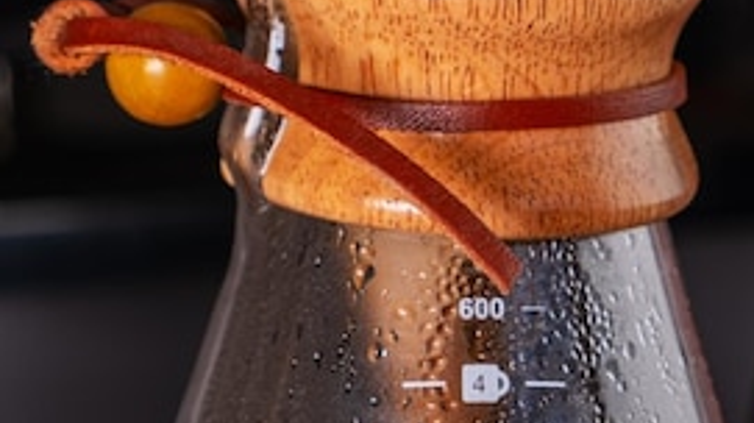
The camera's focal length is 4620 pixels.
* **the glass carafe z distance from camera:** 70.0 cm
